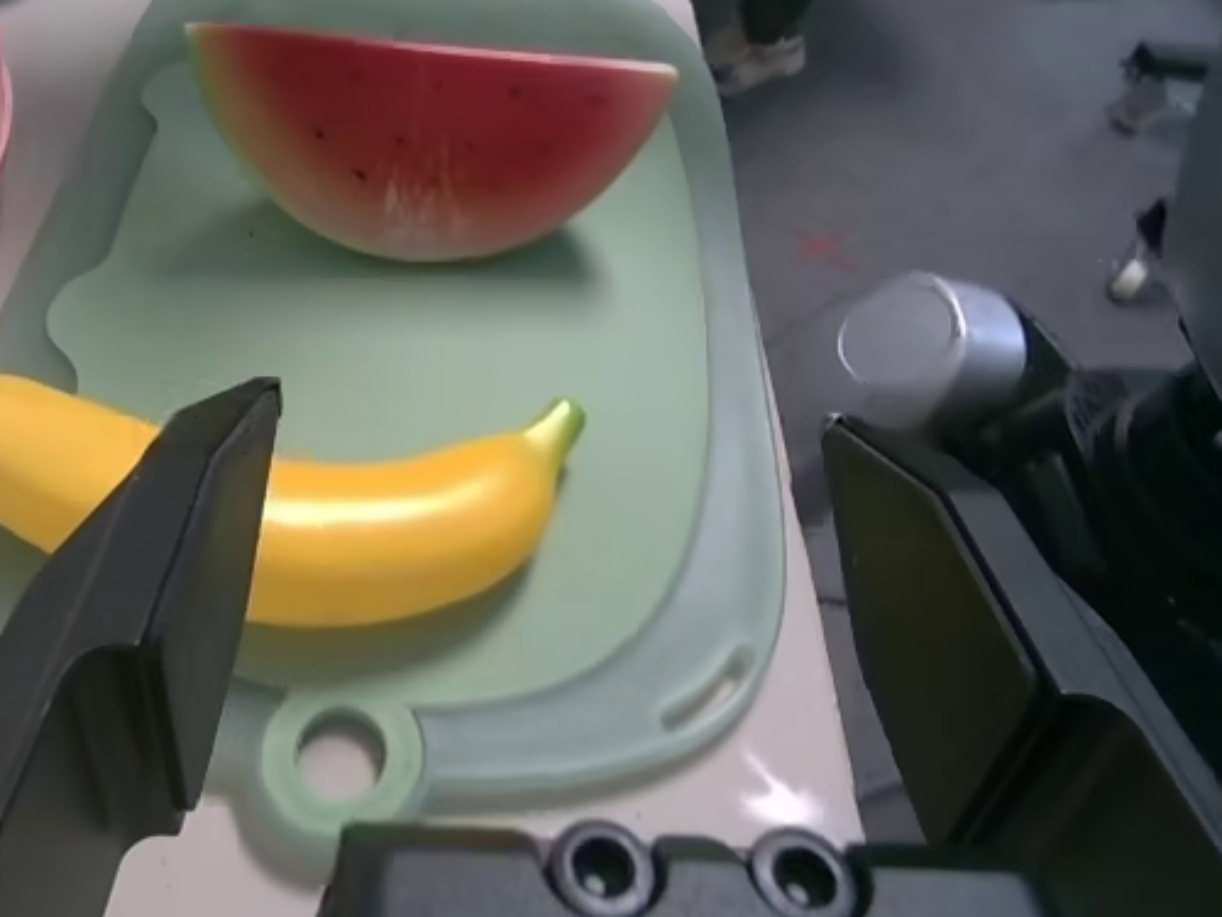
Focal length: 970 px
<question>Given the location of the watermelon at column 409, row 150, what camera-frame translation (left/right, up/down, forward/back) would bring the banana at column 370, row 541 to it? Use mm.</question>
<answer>Right 5 millimetres, then up 97 millimetres, then forward 60 millimetres.</answer>
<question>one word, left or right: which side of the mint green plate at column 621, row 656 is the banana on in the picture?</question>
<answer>Left.</answer>
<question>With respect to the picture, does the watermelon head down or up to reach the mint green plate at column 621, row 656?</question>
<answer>Down.</answer>
